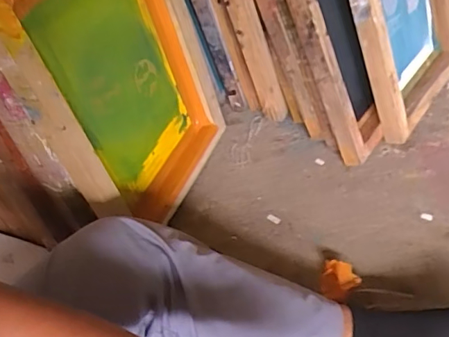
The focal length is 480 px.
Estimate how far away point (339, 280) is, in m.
0.785
